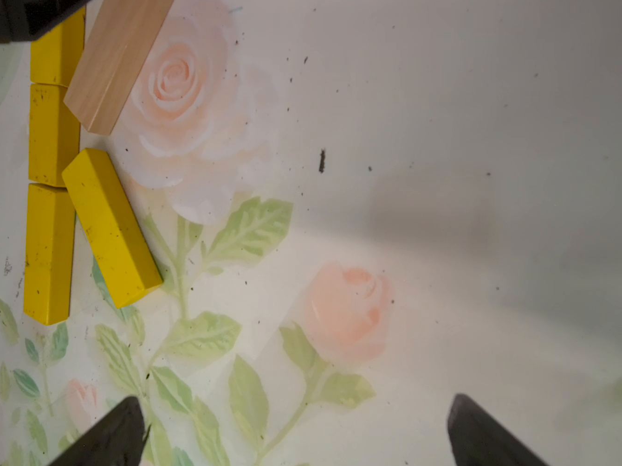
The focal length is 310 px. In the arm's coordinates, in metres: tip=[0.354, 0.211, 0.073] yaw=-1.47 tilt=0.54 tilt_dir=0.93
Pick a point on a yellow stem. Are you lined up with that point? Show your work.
Yellow stem: at (47, 251)
Spot straight below the gripper: (349, 325)
Error right in the picture ≈ -0.208 m
Error up in the picture ≈ 0.021 m
Picture right, in the arm's axes = (cos(yaw), sin(yaw)) = (cos(-1.47), sin(-1.47)) = (0.101, -0.995)
Picture up, in the arm's axes = (-sin(yaw), cos(yaw)) = (0.995, 0.101)
Move = error right × picture right + error up × picture up = -0.208 × (0.101, -0.995) + 0.021 × (0.995, 0.101) = (0.000, 0.209) m
Goal = tip + move = (0.354, 0.211) + (0.000, 0.209) = (0.354, 0.420) m
Distance to move = √(0.000² + 0.209²) = 0.209 m
Lined up (within 0.02 m)? 0.209 ≥ 0.02, so no
